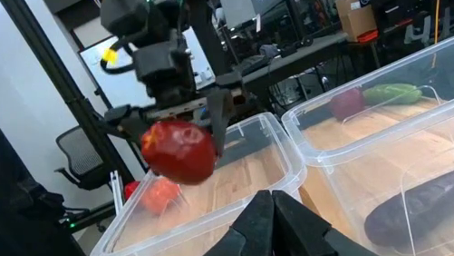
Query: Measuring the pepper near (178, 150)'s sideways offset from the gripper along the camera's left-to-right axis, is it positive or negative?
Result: negative
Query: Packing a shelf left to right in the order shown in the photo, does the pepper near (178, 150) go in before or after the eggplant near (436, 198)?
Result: before
